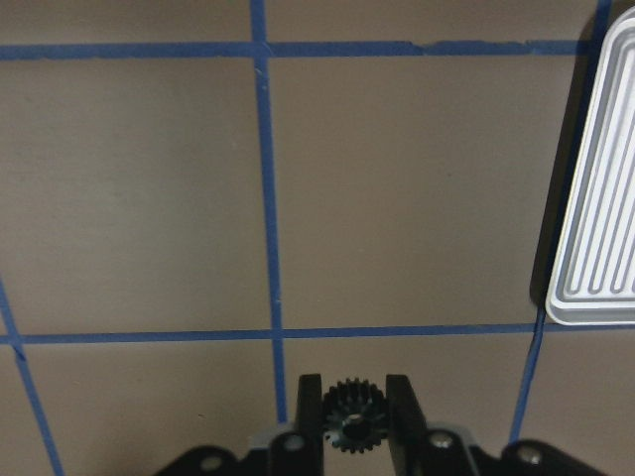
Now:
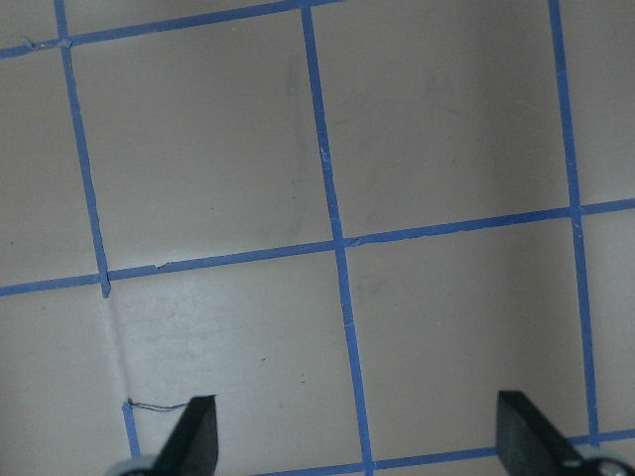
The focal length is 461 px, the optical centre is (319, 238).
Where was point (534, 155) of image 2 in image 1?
out of view
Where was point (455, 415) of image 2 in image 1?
[114, 294]
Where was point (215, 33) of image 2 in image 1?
out of view
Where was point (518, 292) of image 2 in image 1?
[185, 155]
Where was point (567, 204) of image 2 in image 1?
[249, 38]
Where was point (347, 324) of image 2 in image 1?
out of view
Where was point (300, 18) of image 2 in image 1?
out of view
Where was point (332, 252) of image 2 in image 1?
out of view
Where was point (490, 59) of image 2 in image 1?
out of view
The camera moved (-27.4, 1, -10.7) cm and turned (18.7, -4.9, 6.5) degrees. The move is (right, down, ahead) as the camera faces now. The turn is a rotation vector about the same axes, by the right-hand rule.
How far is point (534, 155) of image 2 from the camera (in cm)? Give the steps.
Same point in image 1: out of view, so can't triangulate
Depth ≈ 45.7 cm
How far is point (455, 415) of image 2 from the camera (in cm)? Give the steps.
Same point in image 1: (114, 294)
Lens distortion: small
Corrected for the turn = (114, 294) rotated by (-18.7, 4.9, -6.5) degrees = (158, 477)
Parallax in x = 158 - 455 = -297 px
Pixels from centre = 158 - 319 = -161 px
Depth = (focal length * move right - pixels from centre * move ahead) / parallax = (461 * (-27.4) - (-161) * (-10.7)) / (-297) = (-12631.4 - 1722.7) / (-297) = -14354.1 / (-297) = 48.3 cm
